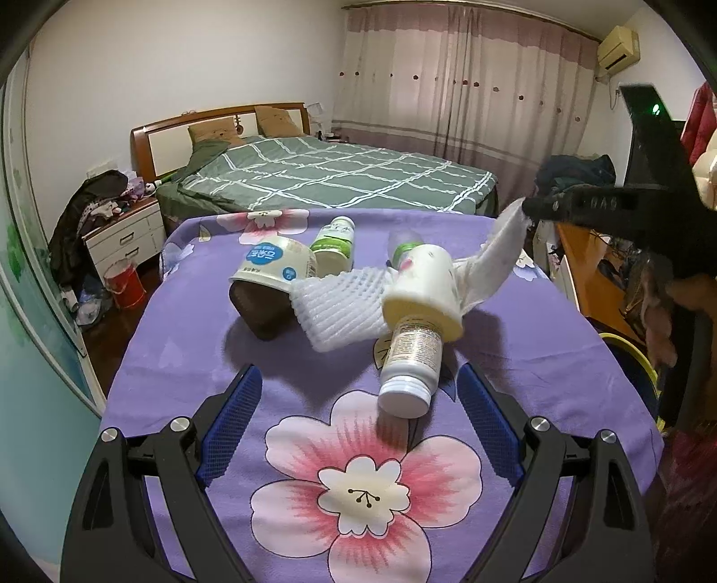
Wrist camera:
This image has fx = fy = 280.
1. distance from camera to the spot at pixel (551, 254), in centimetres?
The camera is 128.3 cm from the spot at pixel (551, 254).
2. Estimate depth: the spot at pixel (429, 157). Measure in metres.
Its depth is about 2.063 m.
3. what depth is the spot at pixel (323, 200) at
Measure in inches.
42.0 in from the camera.
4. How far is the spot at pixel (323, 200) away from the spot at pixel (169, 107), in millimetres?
Around 1721 mm.
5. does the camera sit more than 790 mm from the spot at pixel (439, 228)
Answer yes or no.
No.
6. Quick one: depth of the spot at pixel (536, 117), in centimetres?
Roughly 189.6 cm from the viewpoint.
